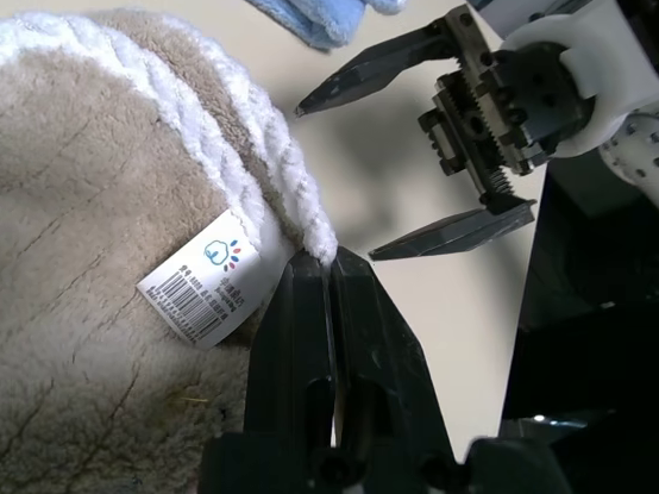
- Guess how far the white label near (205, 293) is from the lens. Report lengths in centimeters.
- 12.6 centimeters.
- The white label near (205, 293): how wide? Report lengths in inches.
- 1.2 inches.
